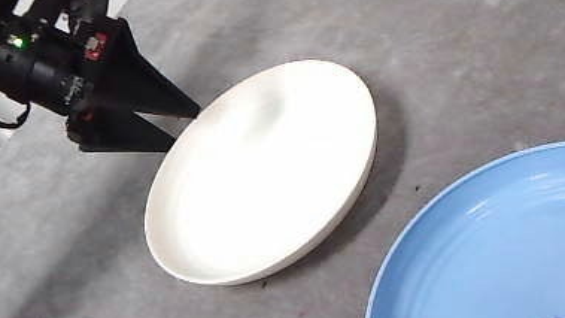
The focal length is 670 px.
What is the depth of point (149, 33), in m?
0.76
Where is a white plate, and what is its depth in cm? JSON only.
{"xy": [263, 175], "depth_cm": 51.5}
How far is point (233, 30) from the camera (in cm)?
66.6
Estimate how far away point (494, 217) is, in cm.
38.1
